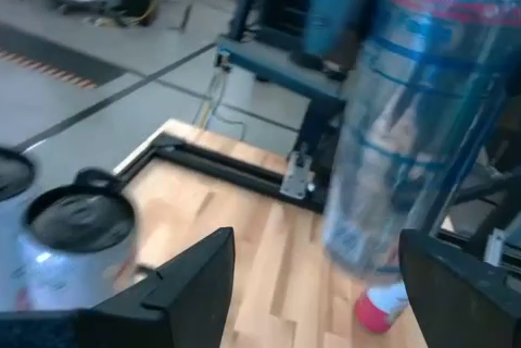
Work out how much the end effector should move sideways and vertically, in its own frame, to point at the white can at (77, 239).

left 11.7 cm; down 3.2 cm

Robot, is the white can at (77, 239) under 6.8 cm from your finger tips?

nope

